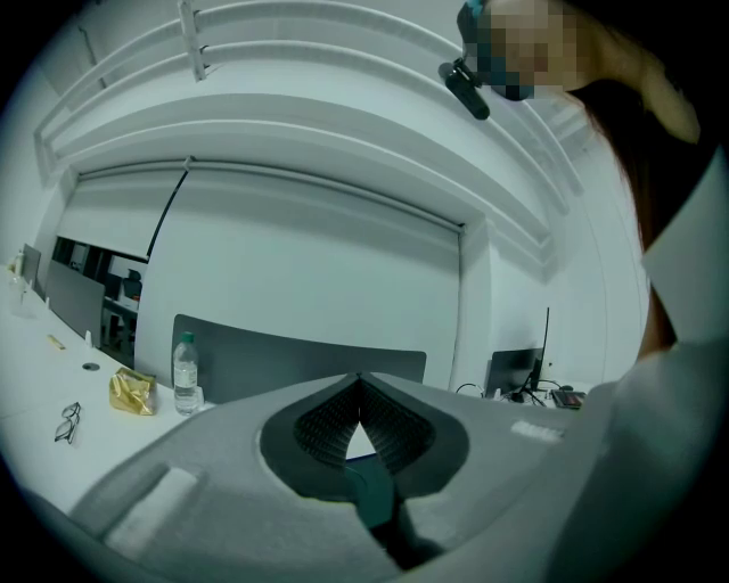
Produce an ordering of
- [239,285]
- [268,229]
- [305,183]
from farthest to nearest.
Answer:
[305,183]
[268,229]
[239,285]

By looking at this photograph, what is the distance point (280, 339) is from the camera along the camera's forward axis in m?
0.441

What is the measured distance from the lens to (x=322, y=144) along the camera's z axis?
25.20 inches

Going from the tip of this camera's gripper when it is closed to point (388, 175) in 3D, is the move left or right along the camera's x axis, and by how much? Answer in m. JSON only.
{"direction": "right", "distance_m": 0.123}

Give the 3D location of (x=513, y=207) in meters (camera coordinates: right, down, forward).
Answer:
(1.141, -0.631, 0.990)

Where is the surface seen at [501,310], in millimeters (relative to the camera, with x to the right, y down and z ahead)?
(857, 125, 895)

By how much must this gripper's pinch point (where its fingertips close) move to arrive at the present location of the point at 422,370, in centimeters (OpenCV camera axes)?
(19.9, 23.2, 44.9)

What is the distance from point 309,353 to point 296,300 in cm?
34.5

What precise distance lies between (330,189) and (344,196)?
0.277 ft

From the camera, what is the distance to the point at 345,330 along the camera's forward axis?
787 mm

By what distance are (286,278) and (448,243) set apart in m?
0.988

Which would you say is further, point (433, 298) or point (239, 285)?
point (433, 298)

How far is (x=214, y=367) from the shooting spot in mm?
372

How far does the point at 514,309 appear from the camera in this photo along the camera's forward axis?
0.942 metres

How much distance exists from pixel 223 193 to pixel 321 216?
1.831 ft

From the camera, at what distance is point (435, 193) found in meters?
0.843

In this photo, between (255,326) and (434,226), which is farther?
(434,226)

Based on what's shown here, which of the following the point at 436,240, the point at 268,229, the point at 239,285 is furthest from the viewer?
the point at 436,240

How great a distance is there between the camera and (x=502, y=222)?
37.90 inches

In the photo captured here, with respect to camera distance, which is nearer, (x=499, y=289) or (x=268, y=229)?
(x=268, y=229)

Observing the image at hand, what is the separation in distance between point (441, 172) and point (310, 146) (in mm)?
749

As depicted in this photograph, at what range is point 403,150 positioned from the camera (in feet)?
2.607

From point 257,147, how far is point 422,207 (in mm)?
981

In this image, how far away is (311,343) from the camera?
0.465m

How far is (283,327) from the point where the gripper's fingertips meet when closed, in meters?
0.712

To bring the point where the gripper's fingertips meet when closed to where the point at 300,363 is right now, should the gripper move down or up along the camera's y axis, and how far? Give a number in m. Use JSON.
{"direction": "down", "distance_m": 0.156}

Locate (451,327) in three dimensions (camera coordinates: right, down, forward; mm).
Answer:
(534, 226, 963)
